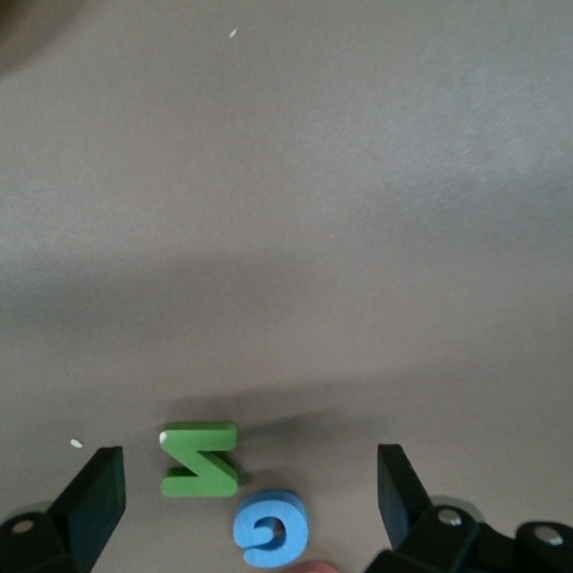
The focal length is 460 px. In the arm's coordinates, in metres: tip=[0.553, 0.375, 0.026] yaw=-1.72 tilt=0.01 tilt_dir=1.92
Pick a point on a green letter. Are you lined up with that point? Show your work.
Green letter: at (199, 460)
Spot straight below the gripper: (255, 421)
Gap right in the picture ≈ -0.022 m
Gap up in the picture ≈ -0.013 m
Picture right, in the arm's axes = (cos(yaw), sin(yaw)) = (cos(-1.72), sin(-1.72)) = (-0.149, -0.989)
Picture up, in the arm's axes = (-sin(yaw), cos(yaw)) = (0.989, -0.149)
Move = gap right × picture right + gap up × picture up = -0.022 × (-0.149, -0.989) + (-0.013) × (0.989, -0.149) = (-0.010, 0.024) m
Goal = tip + move = (0.553, 0.375) + (-0.010, 0.024) = (0.543, 0.399) m
Distance to move = √((-0.010)² + 0.024²) = 0.026 m
Lined up (within 0.02 m)? 0.026 ≥ 0.02, so no
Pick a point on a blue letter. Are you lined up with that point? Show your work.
Blue letter: at (270, 530)
Spot straight below the gripper: (255, 421)
Gap right in the picture ≈ 0.006 m
Gap up in the picture ≈ -0.046 m
Picture right, in the arm's axes = (cos(yaw), sin(yaw)) = (cos(-1.72), sin(-1.72)) = (-0.149, -0.989)
Picture up, in the arm's axes = (-sin(yaw), cos(yaw)) = (0.989, -0.149)
Move = gap right × picture right + gap up × picture up = 0.006 × (-0.149, -0.989) + (-0.046) × (0.989, -0.149) = (-0.046, 0.001) m
Goal = tip + move = (0.553, 0.375) + (-0.046, 0.001) = (0.507, 0.376) m
Distance to move = √((-0.046)² + 0.001²) = 0.046 m
Lined up (within 0.02 m)? 0.046 ≥ 0.02, so no
